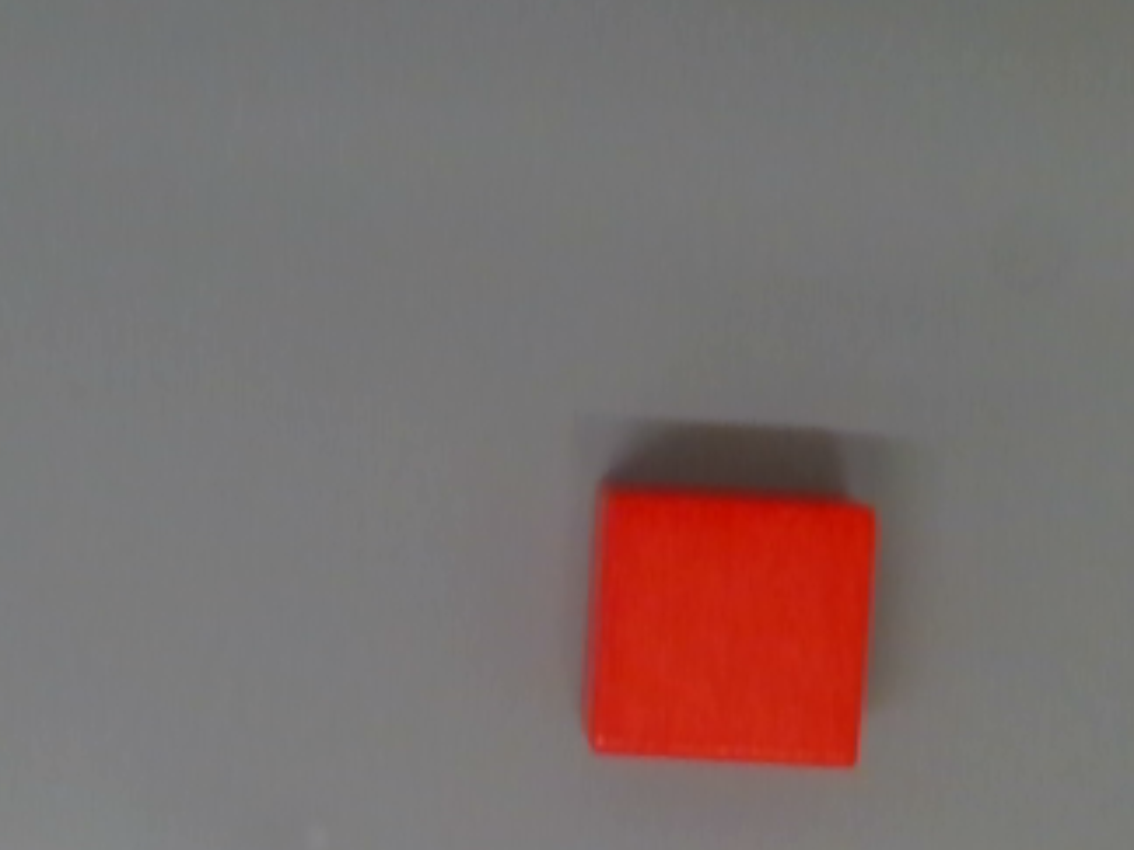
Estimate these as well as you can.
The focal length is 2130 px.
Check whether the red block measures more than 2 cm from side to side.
yes

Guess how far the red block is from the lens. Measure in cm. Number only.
35.1

